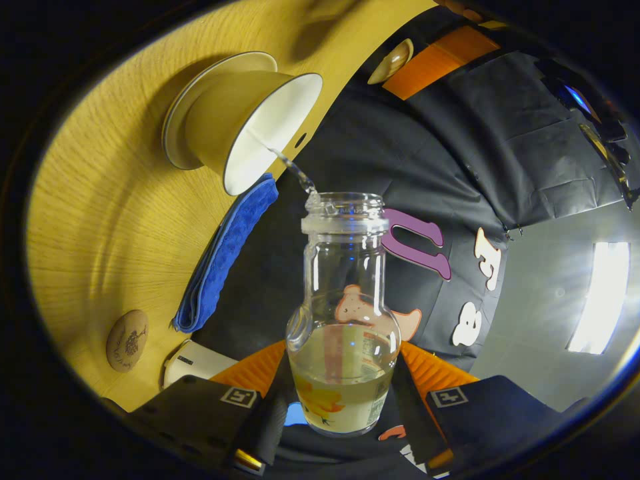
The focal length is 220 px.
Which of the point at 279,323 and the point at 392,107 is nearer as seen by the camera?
the point at 279,323

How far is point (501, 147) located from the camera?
608 millimetres

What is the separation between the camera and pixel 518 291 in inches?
45.24

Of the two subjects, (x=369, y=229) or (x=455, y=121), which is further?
(x=455, y=121)

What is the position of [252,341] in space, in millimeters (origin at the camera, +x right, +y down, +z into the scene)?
(-193, 307, 504)

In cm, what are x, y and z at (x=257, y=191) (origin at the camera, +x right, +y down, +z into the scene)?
(-12.4, -10.6, 39.5)

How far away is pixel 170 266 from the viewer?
0.227 m

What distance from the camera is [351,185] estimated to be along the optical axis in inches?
28.51

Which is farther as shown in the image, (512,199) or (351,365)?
(512,199)

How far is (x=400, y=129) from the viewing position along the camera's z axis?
84.8 centimetres

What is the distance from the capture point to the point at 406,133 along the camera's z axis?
0.852 meters

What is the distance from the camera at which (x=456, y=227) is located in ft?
2.857

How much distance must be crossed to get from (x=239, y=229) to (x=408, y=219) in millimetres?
610

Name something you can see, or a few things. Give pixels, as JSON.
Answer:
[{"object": "teacup", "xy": [265, 127]}, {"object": "clear water bottle", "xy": [343, 300]}, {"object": "coaster", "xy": [127, 340]}]

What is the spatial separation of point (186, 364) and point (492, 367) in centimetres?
204.6

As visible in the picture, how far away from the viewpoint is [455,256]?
2.671 ft

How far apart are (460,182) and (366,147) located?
57.1cm

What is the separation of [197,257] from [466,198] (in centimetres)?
121.4
